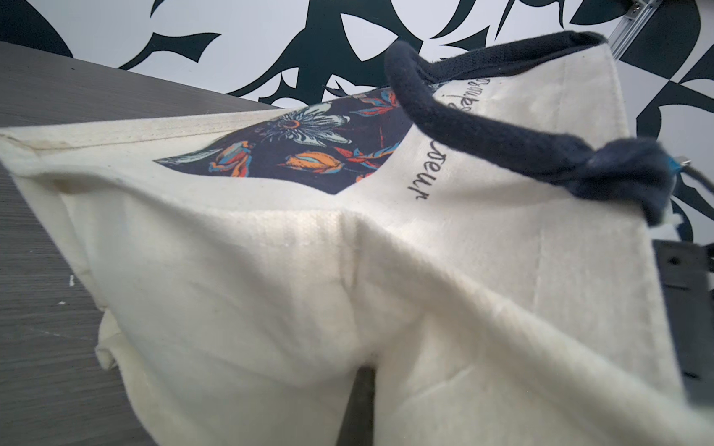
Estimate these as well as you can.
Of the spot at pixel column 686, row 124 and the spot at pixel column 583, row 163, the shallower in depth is the spot at pixel column 583, row 163.
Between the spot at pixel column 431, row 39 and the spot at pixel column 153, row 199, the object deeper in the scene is the spot at pixel column 431, row 39.
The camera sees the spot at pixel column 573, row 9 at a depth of 23.4 in.
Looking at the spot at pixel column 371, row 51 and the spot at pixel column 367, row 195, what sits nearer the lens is the spot at pixel column 367, row 195.
